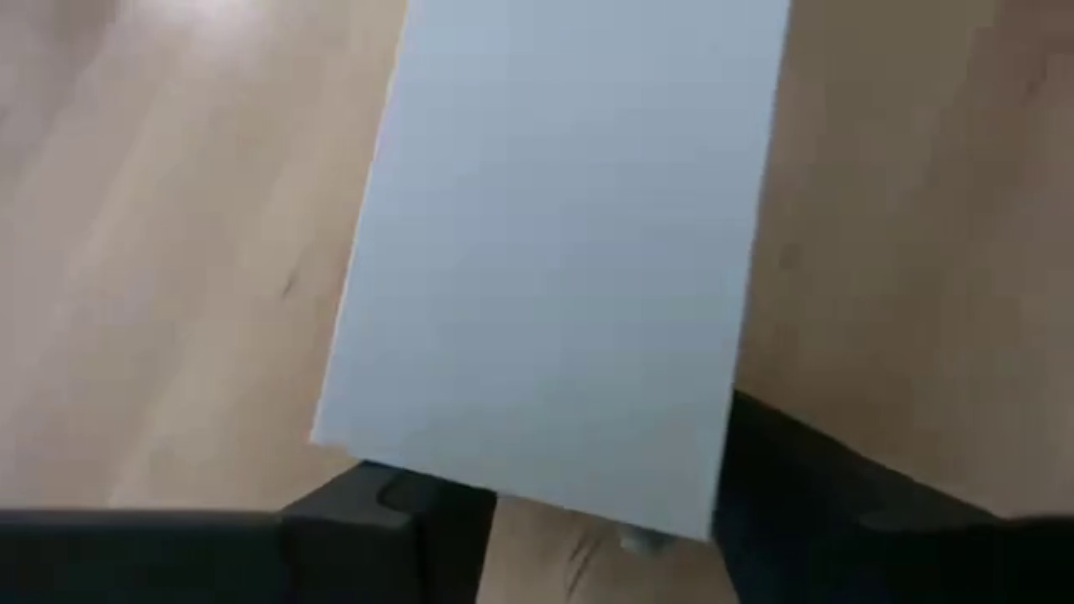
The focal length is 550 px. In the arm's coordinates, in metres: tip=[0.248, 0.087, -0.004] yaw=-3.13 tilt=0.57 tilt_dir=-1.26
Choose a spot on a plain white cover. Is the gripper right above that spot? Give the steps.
Plain white cover: pixel (531, 368)
Where the gripper would land: (591, 401)
Gap right in the picture ≈ -0.003 m
Gap up in the picture ≈ 0.003 m
Picture right, in the arm's axes = (cos(yaw), sin(yaw)) = (cos(-3.13), sin(-3.13)) = (-1.000, -0.012)
Picture up, in the arm's axes = (-sin(yaw), cos(yaw)) = (0.012, -1.000)
Move = gap right · picture right + gap up · picture up = -0.003 · (-1.000, -0.012) + 0.003 · (0.012, -1.000) = (0.003, -0.003) m
Goal = tip + move = (0.248, 0.087) + (0.003, -0.003) = (0.251, 0.084) m
Length of the move = √(0.003² + (-0.003)²) = 0.004 m
Lined up (within 0.02 m)? 0.004 < 0.02, so yes
